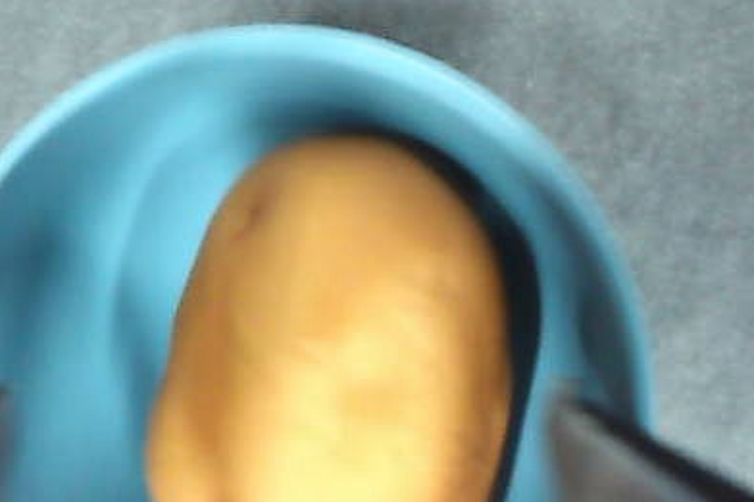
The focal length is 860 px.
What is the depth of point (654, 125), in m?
0.184
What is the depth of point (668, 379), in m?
0.185
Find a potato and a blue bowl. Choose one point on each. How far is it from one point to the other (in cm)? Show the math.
Potato: at (333, 395), depth ≈ 13.4 cm
Blue bowl: at (45, 356), depth ≈ 17.7 cm
Offset across the image ≈ 5.7 cm
Depth offset = 17.7 − 13.4 = 4.3 cm
Distance = √(offset across the image² + depth offset²) = √(5.7² + 4.3²) = 7.1 cm
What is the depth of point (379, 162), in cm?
14.7
